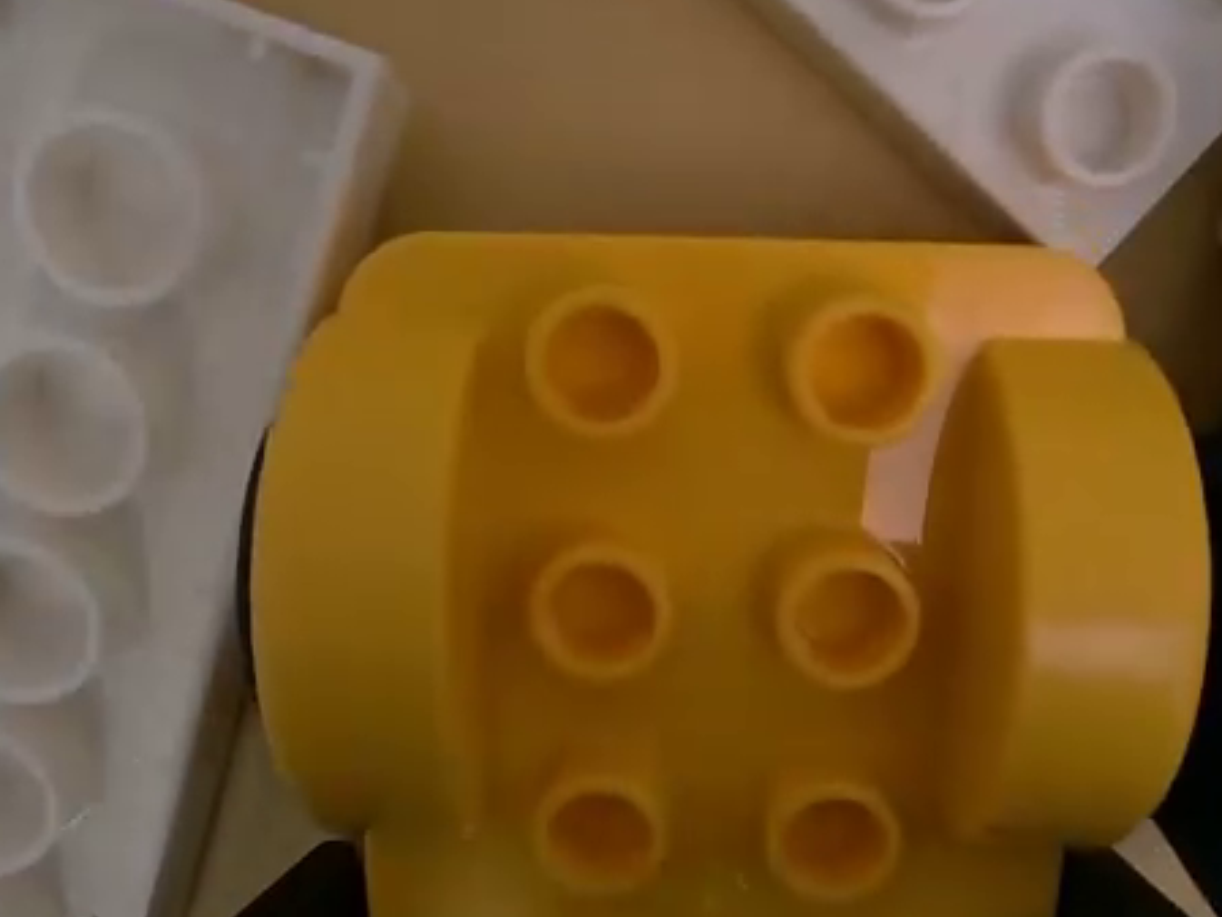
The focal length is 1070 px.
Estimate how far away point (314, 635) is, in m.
0.07
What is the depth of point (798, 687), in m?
0.07
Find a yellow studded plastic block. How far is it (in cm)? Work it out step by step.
Location: (714, 624)
Edges: (259, 700), (1198, 700)
Apparent size = 1198 - 259 = 939 px
Physical size ≈ 5.8 cm
Distance from the camera = focal length · physical size / apparent size = 1070 · 5.8 / 939 = 6.6 cm
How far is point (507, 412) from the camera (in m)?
0.07
